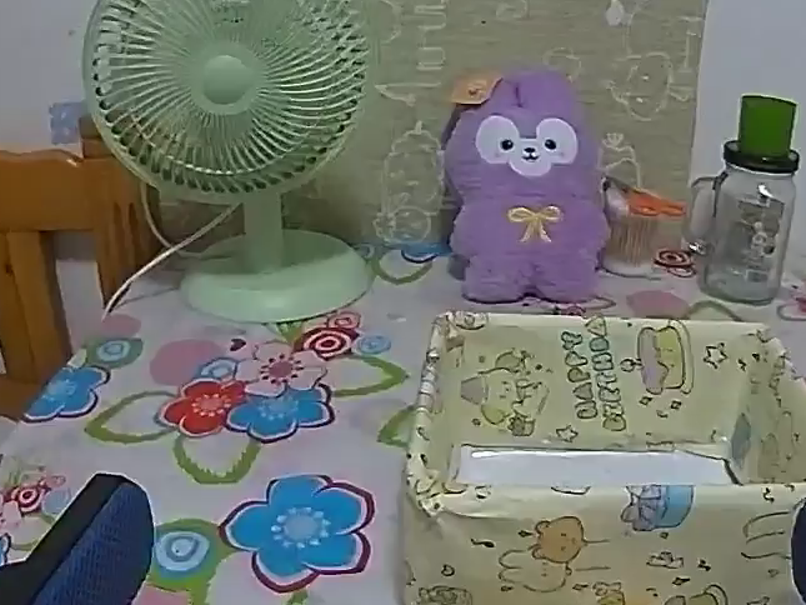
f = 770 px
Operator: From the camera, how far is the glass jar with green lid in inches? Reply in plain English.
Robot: Estimated at 26.3 inches.
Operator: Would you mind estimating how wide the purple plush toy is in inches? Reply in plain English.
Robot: Around 5.1 inches across.
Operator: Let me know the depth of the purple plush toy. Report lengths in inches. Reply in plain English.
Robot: Looks like 26.4 inches.
